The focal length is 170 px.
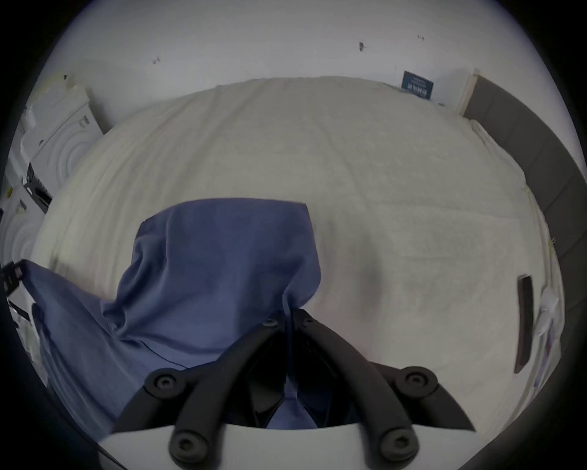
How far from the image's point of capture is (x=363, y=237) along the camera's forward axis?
0.458 ft

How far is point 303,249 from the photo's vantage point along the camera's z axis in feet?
0.433

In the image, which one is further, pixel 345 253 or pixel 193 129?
pixel 193 129

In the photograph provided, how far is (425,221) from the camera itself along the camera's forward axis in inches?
5.77

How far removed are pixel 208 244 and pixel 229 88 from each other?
636 mm

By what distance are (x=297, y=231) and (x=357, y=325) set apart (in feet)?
0.277

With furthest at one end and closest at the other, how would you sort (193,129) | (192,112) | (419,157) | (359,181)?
(192,112) → (193,129) → (419,157) → (359,181)

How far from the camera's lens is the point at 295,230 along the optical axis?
138 millimetres

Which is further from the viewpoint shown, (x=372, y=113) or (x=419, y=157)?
(x=372, y=113)

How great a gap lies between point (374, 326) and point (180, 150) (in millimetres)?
333

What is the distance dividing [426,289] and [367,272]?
5.9 cm

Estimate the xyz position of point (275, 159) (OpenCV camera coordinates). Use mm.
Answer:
(-21, -88, 190)

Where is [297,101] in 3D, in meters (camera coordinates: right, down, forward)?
(0.007, -0.283, 0.299)

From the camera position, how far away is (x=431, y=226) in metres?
0.143

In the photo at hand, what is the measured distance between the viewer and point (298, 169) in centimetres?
18.1

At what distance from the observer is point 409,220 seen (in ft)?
0.484

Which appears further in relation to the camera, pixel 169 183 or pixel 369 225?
pixel 169 183

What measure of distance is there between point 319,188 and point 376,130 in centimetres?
18.1

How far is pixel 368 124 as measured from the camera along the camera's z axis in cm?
24.2

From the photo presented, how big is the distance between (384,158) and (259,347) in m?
0.236

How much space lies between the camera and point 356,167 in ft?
0.599

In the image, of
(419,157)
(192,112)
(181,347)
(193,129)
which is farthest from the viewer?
(192,112)

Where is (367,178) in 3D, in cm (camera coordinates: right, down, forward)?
(8.1, -6.2, 17.4)
